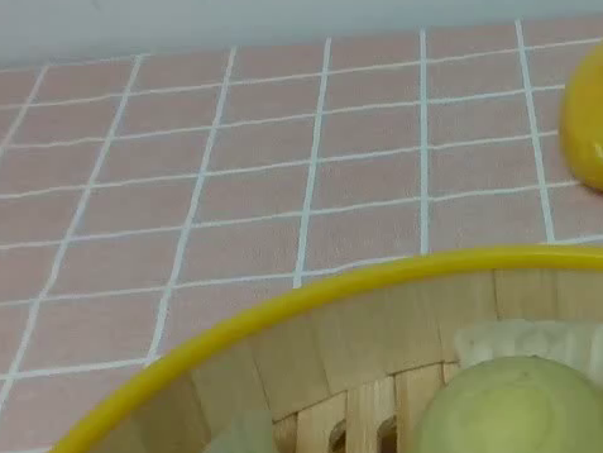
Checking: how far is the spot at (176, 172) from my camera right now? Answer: about 0.492 m
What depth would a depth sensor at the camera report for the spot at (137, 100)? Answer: about 0.551 m
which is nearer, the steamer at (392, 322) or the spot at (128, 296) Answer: the steamer at (392, 322)
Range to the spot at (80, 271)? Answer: about 0.445 m
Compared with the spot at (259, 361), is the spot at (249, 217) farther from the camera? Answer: yep
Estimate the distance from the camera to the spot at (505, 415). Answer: about 0.272 m
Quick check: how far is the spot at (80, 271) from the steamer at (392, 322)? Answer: about 0.158 m
